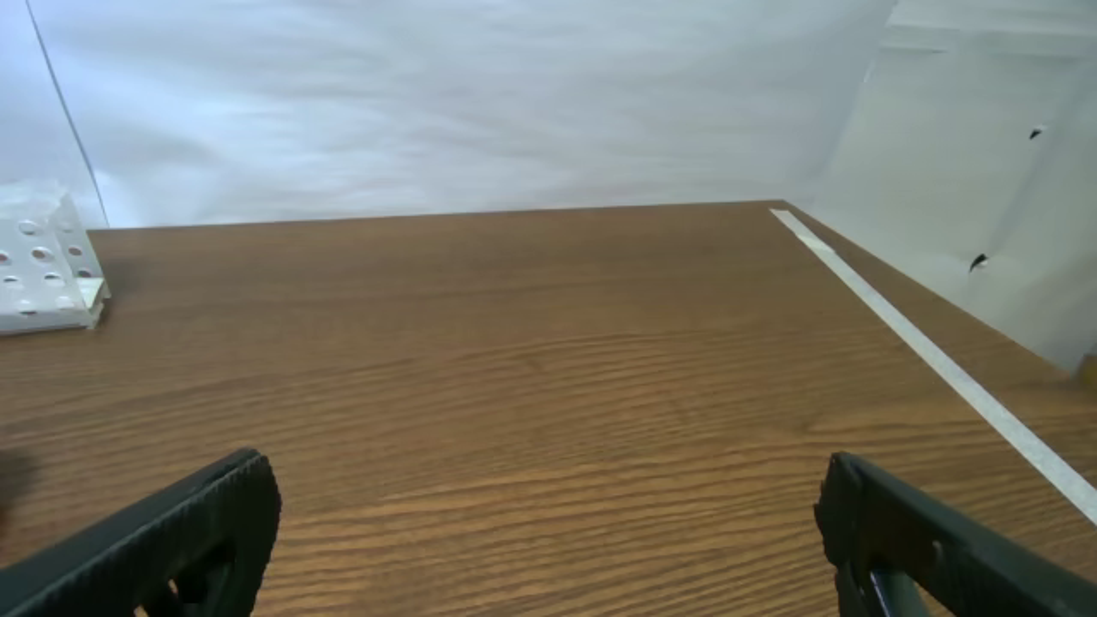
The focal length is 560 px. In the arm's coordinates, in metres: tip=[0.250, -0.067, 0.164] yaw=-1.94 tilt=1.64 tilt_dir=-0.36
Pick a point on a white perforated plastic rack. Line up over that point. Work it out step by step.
White perforated plastic rack: pixel (55, 292)
Where the gripper would land: below the picture
Error right in the picture ≈ -0.346 m
Error up in the picture ≈ 0.243 m
Picture right, in the arm's axes = (cos(yaw), sin(yaw)) = (cos(-1.94), sin(-1.94)) = (-0.361, -0.933)
Picture up, in the arm's axes = (-sin(yaw), cos(yaw)) = (0.933, -0.361)
Move = error right × picture right + error up × picture up = -0.346 × (-0.361, -0.933) + 0.243 × (0.933, -0.361) = (0.352, 0.235) m
Goal = tip + move = (0.250, -0.067) + (0.352, 0.235) = (0.602, 0.168) m
Distance to move = √(0.352² + 0.235²) = 0.423 m
Lined up to begin with (within 0.02 m)? 0.423 ≥ 0.02, so no
